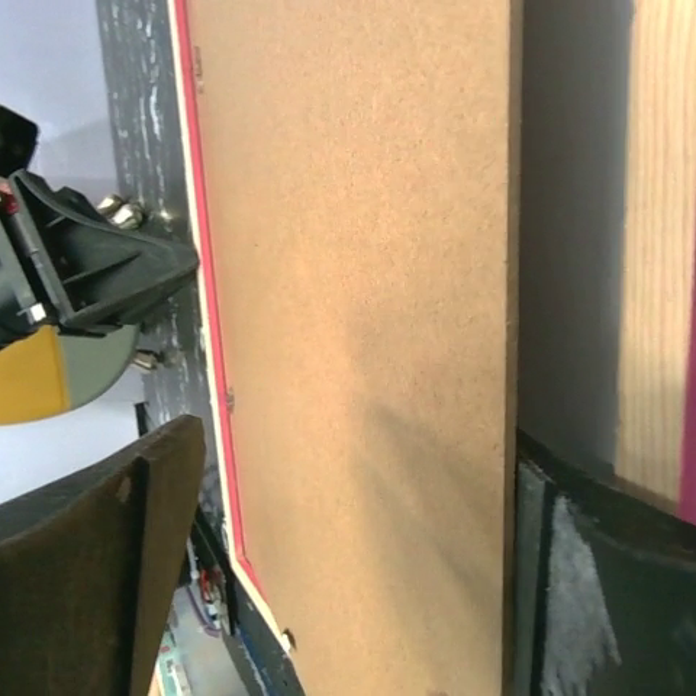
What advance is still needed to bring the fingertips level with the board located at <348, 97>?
10.0 centimetres.

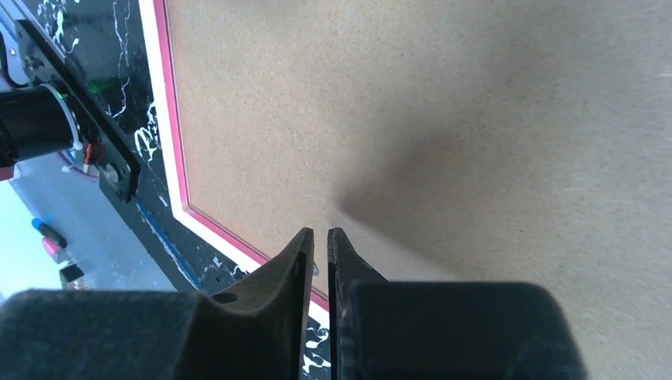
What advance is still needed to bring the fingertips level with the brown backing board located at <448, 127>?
1.1 centimetres.

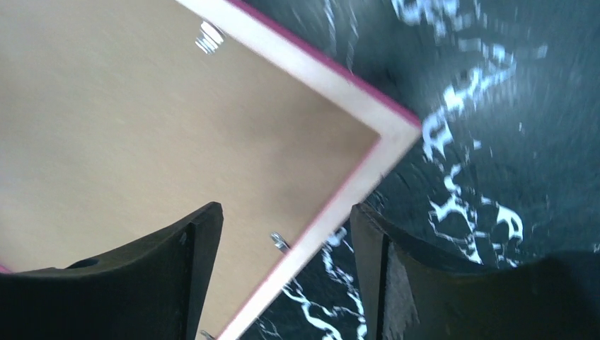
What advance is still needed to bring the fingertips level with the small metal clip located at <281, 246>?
2.6 centimetres.

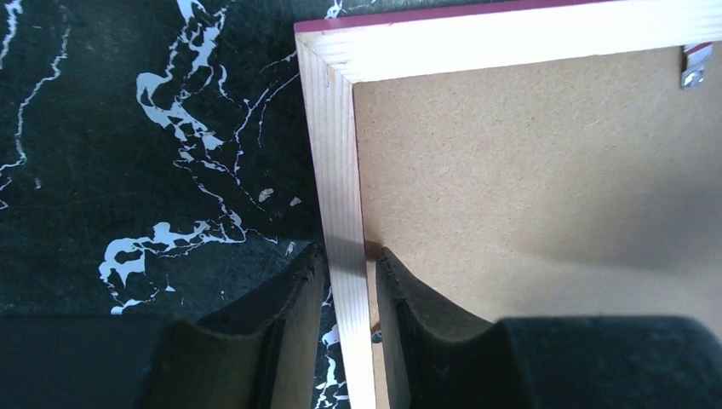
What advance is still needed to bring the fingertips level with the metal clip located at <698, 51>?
3.9 centimetres.

